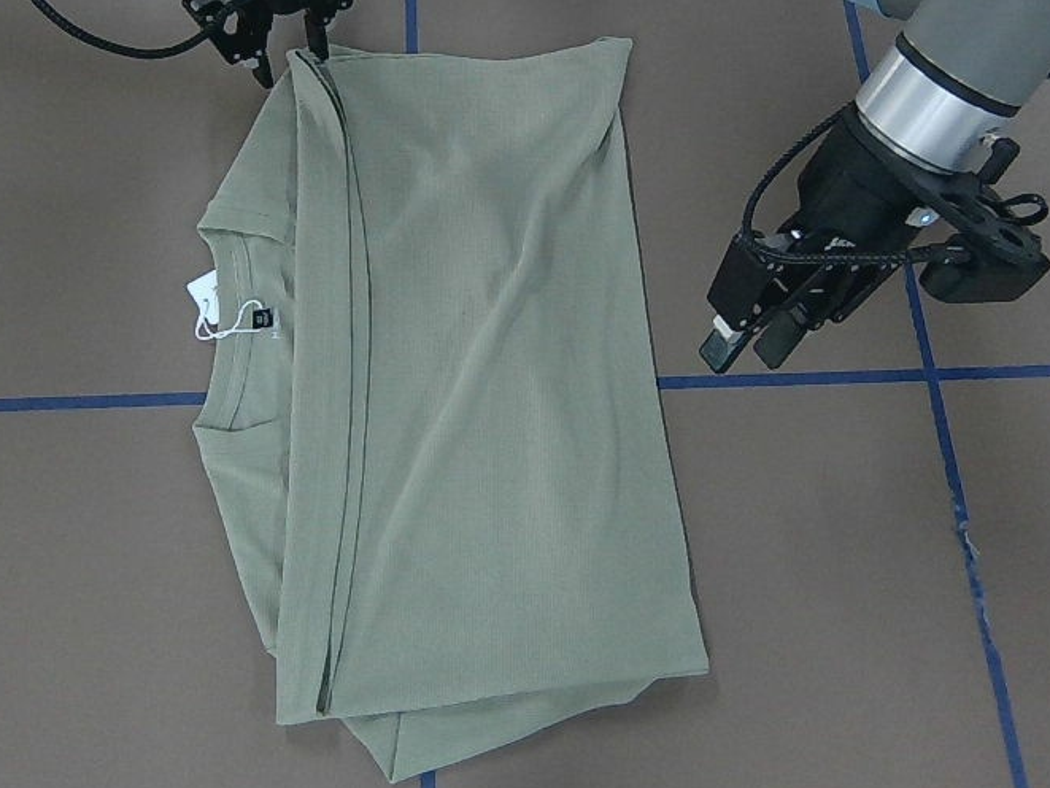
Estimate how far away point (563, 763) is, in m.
0.73
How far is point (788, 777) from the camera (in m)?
0.73
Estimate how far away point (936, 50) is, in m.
0.57
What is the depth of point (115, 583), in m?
0.77
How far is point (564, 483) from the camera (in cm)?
79.8
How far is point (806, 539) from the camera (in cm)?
80.4
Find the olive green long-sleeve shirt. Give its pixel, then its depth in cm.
(434, 428), 80.8 cm
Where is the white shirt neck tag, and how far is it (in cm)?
(204, 293), 85.4 cm
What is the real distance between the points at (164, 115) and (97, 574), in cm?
37.4
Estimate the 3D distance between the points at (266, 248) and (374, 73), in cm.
17.6
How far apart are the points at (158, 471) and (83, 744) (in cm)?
18.4
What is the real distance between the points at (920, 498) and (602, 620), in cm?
26.5
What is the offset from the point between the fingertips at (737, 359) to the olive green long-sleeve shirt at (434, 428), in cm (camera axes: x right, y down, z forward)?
-20.2, 6.0, 9.6
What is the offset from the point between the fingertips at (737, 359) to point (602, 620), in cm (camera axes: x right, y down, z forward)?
-8.5, 17.8, 2.5
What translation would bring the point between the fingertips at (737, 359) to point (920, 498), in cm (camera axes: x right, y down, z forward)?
15.9, 11.4, 10.4
